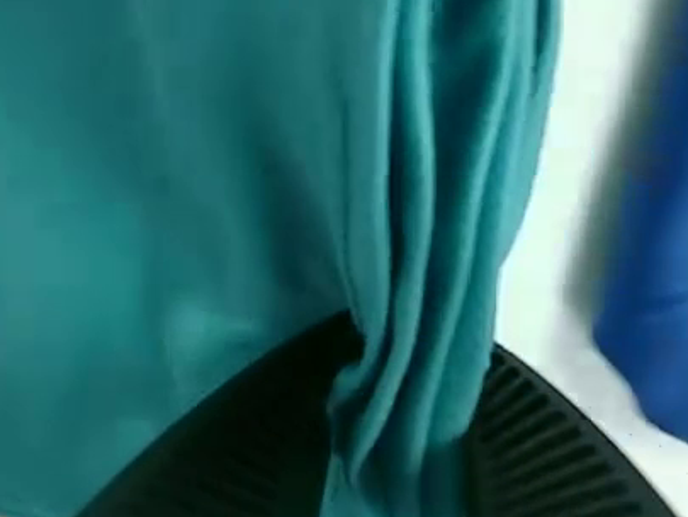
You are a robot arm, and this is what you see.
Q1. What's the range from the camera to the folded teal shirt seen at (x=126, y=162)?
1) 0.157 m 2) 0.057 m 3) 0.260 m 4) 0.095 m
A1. 1

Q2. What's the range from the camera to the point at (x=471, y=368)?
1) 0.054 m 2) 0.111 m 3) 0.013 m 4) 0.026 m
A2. 2

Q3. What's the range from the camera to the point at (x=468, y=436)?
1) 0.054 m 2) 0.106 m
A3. 2

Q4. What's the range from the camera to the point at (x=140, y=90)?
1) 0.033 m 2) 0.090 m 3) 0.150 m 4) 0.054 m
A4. 3

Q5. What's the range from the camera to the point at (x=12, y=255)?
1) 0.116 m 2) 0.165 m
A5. 2

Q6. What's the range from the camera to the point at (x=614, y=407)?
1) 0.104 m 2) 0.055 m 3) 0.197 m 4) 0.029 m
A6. 3

